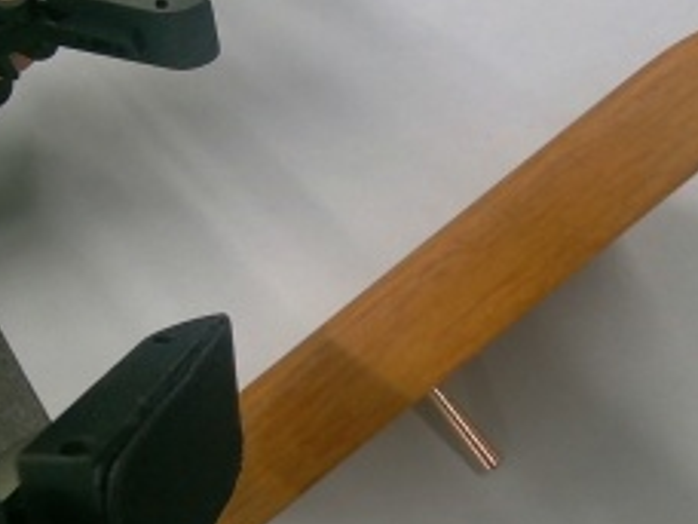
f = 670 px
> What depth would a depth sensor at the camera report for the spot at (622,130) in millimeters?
110
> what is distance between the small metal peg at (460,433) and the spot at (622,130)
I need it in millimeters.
128
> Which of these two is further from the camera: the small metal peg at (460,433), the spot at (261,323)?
spot at (261,323)
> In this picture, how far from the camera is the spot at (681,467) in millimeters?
187
